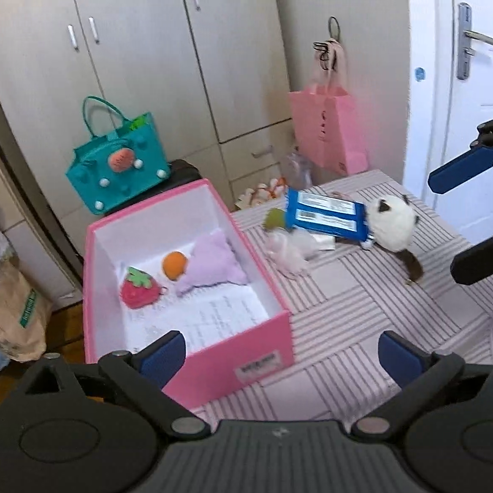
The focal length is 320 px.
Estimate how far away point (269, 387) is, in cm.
34.0
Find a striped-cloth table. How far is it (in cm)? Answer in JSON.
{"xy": [359, 312], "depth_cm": 39.8}
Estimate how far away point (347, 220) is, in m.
0.47
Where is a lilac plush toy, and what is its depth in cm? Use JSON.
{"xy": [213, 264], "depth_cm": 44.3}
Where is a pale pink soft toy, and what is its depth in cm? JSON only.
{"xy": [289, 253], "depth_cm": 43.5}
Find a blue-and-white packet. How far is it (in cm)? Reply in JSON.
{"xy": [327, 215], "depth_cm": 47.4}
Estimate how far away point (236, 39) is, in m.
0.93
